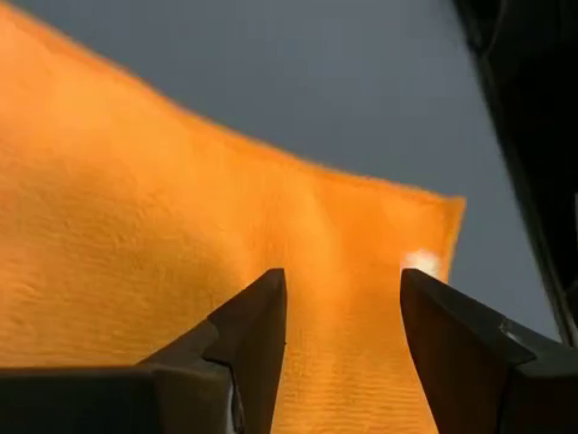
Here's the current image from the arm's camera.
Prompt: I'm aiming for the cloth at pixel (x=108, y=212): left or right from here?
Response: Left!

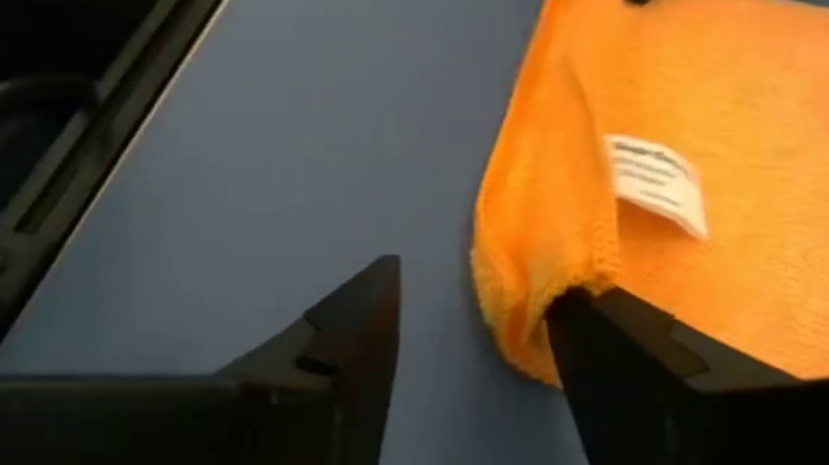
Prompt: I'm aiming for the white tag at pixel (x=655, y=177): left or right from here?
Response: Right!

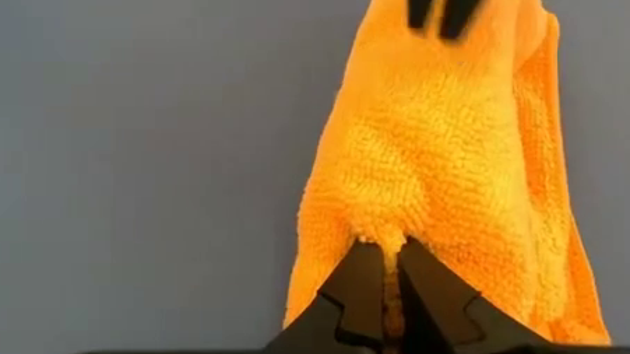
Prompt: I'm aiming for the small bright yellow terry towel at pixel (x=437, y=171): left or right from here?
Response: Right!

